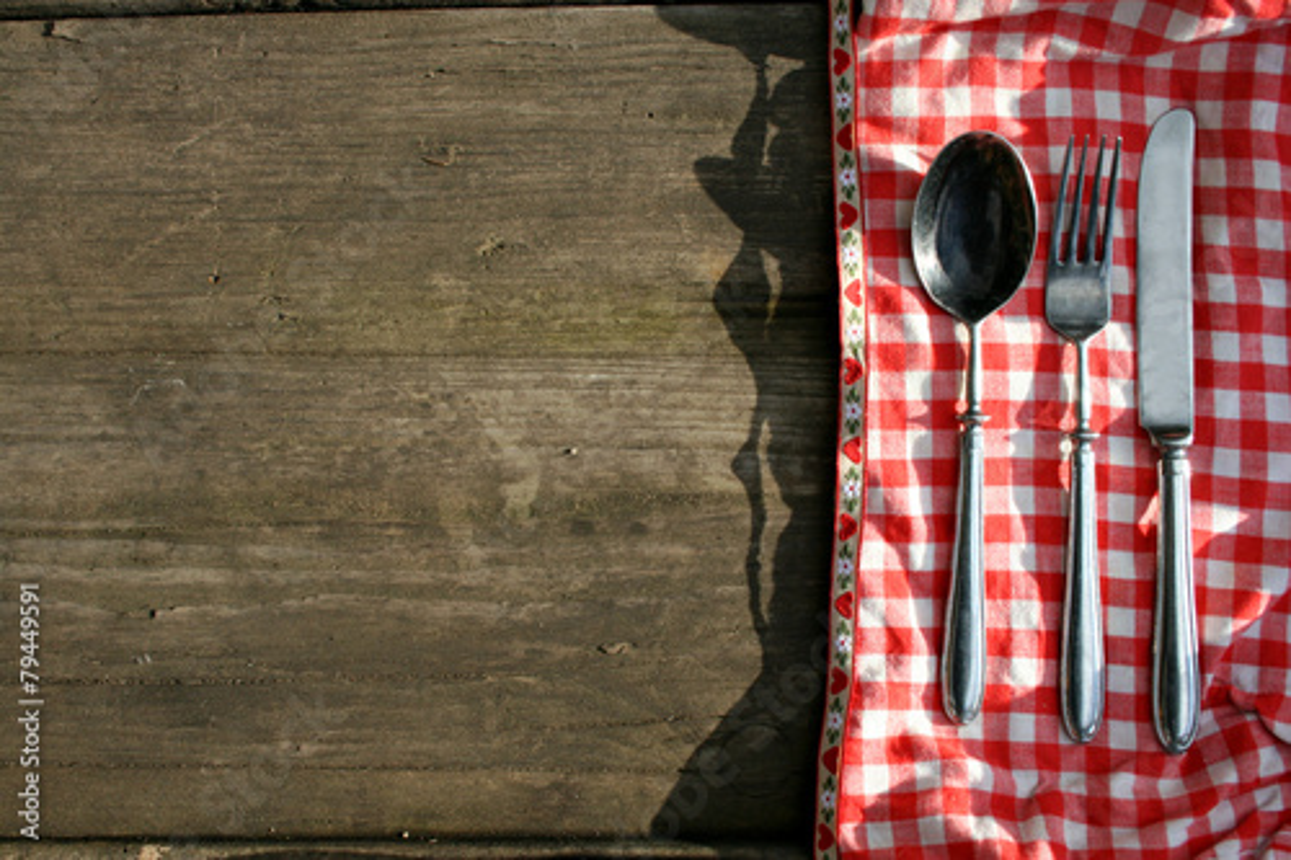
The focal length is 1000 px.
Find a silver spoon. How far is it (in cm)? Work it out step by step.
Pixel: (974, 287)
Opposite edges: (964, 721), (979, 133)
Size in the image = sqrt((979 - 964)^2 + (721 - 133)^2) = 588 px
Physical size ≈ 20.7 cm
Depth = focal length * physical size / size in the image = 1000 * 20.7 / 588 = 35.2 cm
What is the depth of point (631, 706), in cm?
35.9
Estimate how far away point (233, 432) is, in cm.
35.8
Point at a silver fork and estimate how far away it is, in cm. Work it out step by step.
Pixel: (1083, 324)
Opposite edges: (1083, 742), (1088, 138)
Size in the image = sqrt((1088 - 1083)^2 + (742 - 138)^2) = 604 px
Physical size ≈ 20.6 cm
Depth = focal length * physical size / size in the image = 1000 * 20.6 / 604 = 34.1 cm
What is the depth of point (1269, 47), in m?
0.351
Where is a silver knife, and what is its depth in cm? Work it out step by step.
Pixel: (1170, 409)
Opposite edges: (1165, 114), (1176, 750)
Size in the image = sqrt((1176 - 1165)^2 + (750 - 114)^2) = 636 px
Physical size ≈ 22.2 cm
Depth = focal length * physical size / size in the image = 1000 * 22.2 / 636 = 34.9 cm
